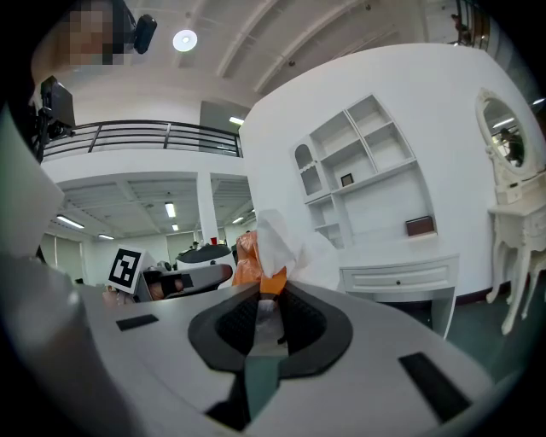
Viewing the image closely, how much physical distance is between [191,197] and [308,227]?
295.6cm

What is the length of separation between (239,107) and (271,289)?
4601 mm

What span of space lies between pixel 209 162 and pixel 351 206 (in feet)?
7.59

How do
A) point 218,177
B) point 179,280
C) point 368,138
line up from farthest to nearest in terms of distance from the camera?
point 218,177 > point 368,138 > point 179,280

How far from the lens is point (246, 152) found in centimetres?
245.1

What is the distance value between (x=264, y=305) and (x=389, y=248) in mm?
988

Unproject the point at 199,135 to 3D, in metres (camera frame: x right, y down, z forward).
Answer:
(-1.618, -1.789, 2.268)

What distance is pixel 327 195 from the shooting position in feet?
3.49

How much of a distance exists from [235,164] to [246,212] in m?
2.55

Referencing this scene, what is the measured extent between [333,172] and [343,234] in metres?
0.62

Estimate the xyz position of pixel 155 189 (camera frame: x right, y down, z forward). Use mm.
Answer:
(-2496, -614, 2114)

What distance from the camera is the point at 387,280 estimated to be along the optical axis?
1.587ft

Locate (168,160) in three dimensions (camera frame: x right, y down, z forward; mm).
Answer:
(-1694, -919, 1623)

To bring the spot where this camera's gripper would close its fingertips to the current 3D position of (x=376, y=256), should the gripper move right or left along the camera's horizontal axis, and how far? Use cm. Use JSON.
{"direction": "right", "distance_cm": 62.5}

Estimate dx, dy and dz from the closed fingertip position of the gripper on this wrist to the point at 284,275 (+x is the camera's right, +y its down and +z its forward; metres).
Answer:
(0.015, -0.007, -0.008)

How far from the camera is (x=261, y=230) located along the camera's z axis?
0.350 ft

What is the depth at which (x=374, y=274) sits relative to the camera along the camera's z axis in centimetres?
54.0

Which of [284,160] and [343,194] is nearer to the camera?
[343,194]

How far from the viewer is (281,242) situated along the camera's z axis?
102mm

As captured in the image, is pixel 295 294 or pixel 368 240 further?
pixel 368 240

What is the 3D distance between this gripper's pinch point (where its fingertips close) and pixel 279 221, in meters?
0.05

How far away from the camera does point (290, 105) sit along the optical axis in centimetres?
145.5

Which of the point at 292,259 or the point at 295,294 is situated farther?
the point at 292,259

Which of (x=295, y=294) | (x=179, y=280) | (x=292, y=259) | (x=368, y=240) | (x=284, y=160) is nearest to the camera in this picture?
(x=295, y=294)

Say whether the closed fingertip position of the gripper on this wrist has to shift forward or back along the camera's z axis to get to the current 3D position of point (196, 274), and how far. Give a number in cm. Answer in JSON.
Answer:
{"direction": "forward", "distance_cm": 6.0}

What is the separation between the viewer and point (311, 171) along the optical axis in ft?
3.77

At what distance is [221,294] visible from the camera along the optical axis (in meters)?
0.08
